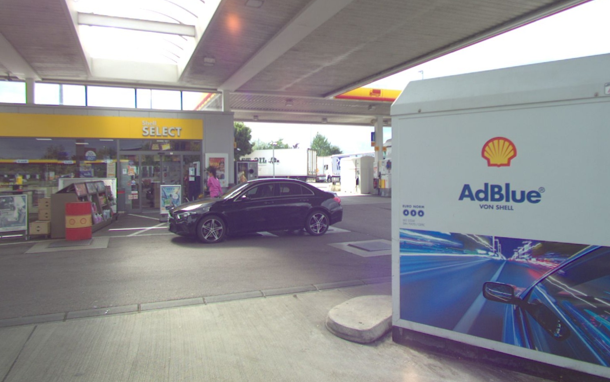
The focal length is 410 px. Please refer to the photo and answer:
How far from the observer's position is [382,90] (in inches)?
806

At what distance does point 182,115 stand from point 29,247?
28.0 feet

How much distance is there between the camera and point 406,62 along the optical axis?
3.62m

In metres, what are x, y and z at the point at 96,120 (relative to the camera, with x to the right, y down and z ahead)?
(-7.83, -2.55, 14.99)

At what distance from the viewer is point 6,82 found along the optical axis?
14.1 metres

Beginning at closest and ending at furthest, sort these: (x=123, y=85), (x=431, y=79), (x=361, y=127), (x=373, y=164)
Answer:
(x=431, y=79) → (x=123, y=85) → (x=373, y=164) → (x=361, y=127)

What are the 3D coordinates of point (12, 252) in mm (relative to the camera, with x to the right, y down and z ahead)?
(-6071, 1256, 8369)

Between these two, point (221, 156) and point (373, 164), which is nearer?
point (221, 156)

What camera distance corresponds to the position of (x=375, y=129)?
26324mm

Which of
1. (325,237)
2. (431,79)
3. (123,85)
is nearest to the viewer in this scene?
(431,79)

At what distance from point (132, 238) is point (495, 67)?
9510 millimetres

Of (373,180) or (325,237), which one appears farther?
(373,180)

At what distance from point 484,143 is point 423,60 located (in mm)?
798

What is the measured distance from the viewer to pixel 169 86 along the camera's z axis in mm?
16453

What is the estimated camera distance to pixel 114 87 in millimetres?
15611

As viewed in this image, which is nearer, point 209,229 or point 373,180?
point 209,229

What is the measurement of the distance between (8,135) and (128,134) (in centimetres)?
393

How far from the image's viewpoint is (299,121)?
2873 centimetres

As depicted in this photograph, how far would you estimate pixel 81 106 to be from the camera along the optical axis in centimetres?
1468

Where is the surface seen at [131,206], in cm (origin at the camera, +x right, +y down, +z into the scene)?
(-684, 59, 1597)

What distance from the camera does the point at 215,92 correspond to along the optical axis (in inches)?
678

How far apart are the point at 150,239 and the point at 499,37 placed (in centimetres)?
913

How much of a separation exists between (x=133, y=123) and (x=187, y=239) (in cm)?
739
